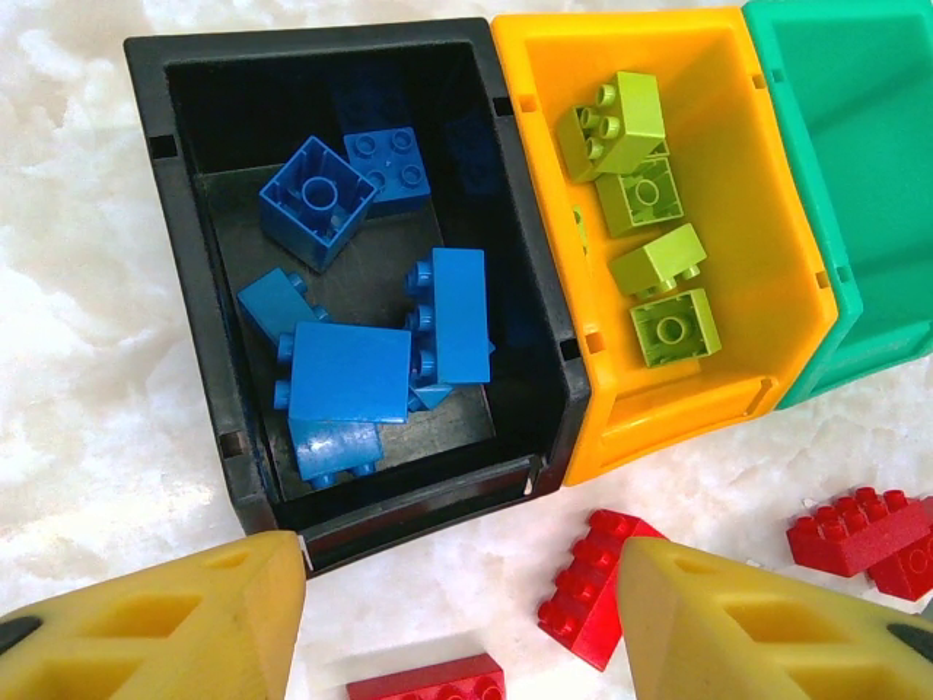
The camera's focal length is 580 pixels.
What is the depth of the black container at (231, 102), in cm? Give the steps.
True size: about 18.1 cm
Opposite edges: (310, 31), (431, 530)
Size in pixels = sqrt((431 - 310)^2 + (530 - 31)^2) = 513 px
Distance = focal length * true size / size in pixels = 580 * 18.1 / 513 = 20.5 cm
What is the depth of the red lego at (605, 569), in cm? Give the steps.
True size: about 6.6 cm
Opposite edges: (567, 648), (632, 517)
Size in pixels = sqrt((632 - 567)^2 + (648 - 517)^2) = 146 px
Distance = focal length * true size / size in pixels = 580 * 6.6 / 146 = 26.2 cm
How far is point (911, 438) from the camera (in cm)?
34.9
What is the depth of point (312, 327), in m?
0.19
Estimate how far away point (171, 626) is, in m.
0.07
